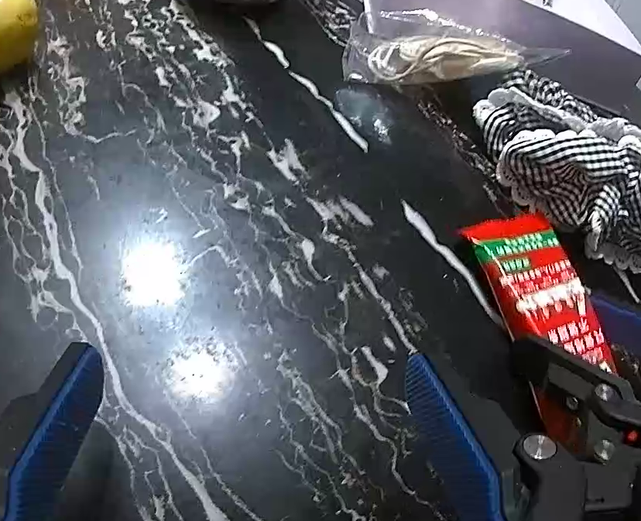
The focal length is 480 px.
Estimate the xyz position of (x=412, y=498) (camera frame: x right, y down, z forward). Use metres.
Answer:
(0.034, 0.081, 0.147)

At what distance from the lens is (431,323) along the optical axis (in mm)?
184

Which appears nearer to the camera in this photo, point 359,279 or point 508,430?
point 508,430

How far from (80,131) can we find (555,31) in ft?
0.990

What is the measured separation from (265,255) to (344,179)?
55 mm

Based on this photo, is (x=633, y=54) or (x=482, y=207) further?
(x=633, y=54)

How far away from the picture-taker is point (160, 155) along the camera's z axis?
0.196m

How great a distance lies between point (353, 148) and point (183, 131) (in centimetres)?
8.1

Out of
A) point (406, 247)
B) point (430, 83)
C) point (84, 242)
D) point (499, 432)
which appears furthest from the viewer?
point (430, 83)

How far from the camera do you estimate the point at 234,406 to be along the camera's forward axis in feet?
0.492

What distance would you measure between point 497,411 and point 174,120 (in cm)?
18.5

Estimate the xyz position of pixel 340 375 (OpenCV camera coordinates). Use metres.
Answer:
(0.008, 0.041, 0.165)

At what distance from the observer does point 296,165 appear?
210mm

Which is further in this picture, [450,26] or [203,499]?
[450,26]

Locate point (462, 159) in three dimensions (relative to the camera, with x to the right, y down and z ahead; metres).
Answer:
(0.076, -0.052, 0.240)

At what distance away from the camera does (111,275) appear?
0.531 feet

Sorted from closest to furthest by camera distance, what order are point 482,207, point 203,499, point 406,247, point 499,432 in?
1. point 499,432
2. point 203,499
3. point 406,247
4. point 482,207

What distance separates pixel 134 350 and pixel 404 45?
0.206 metres

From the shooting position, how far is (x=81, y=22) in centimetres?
23.4

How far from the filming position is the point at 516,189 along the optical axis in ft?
0.762

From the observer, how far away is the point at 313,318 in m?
0.173

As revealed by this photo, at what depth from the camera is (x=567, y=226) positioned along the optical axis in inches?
8.60

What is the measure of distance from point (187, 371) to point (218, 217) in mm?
65
